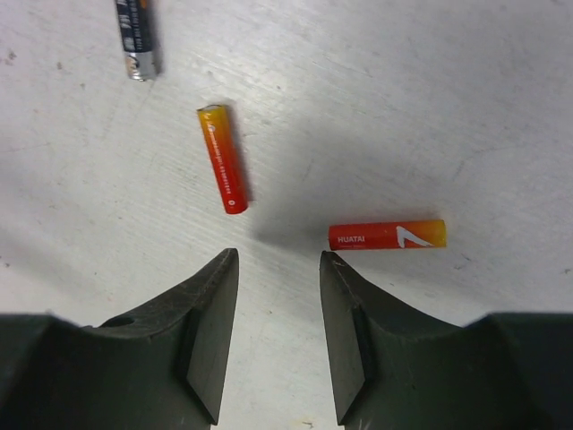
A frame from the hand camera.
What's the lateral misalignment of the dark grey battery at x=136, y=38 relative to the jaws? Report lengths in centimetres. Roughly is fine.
Left 5 cm.
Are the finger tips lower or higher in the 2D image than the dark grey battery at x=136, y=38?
Lower.
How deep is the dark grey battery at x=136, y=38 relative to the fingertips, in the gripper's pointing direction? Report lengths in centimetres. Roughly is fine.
Roughly 4 cm.
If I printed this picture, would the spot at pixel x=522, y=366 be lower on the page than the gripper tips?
Yes.
